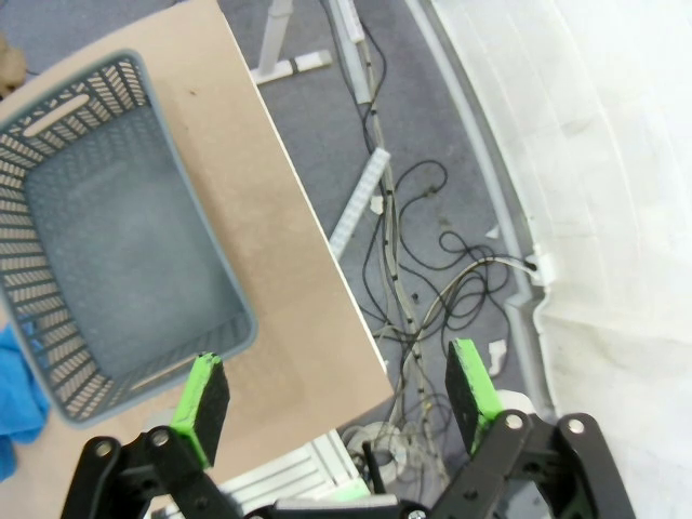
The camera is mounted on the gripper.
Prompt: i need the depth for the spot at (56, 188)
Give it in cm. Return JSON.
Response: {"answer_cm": 37.1}

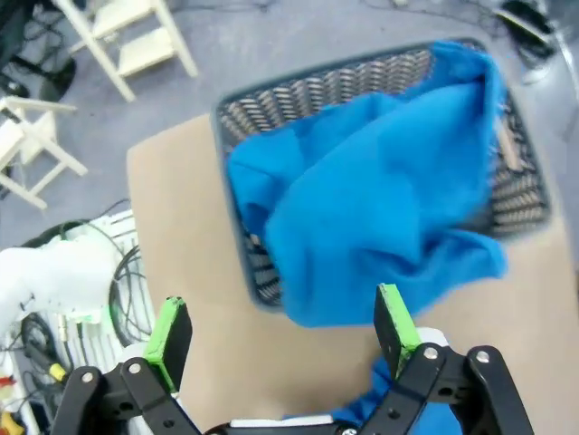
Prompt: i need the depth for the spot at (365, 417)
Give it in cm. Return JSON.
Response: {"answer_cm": 34.1}

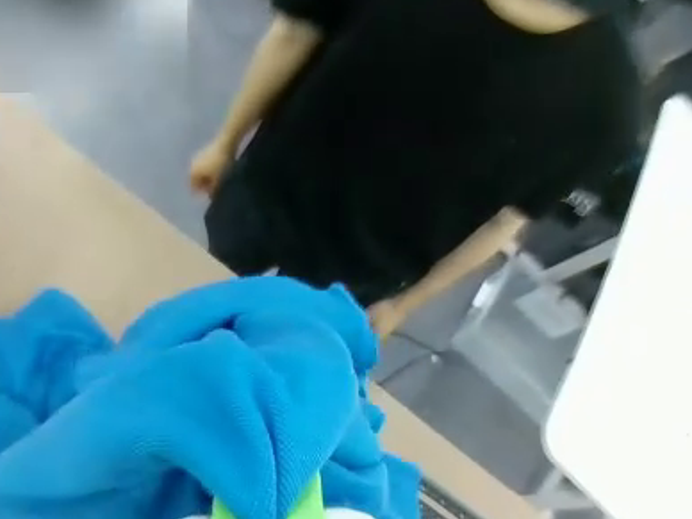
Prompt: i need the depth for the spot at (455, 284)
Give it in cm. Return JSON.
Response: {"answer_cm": 216.4}

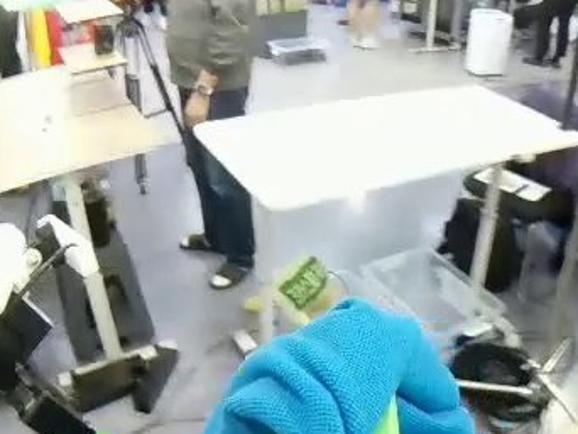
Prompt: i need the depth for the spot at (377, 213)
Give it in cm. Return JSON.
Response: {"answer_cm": 326.0}

